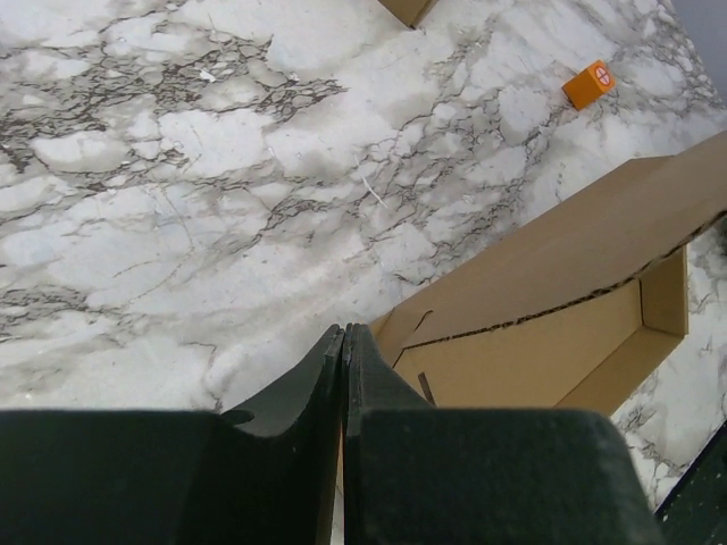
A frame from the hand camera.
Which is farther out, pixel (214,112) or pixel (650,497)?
pixel (650,497)
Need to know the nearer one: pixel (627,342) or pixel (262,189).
pixel (262,189)
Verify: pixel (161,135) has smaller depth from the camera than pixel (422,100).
Yes
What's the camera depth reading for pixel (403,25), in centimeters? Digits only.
34.5
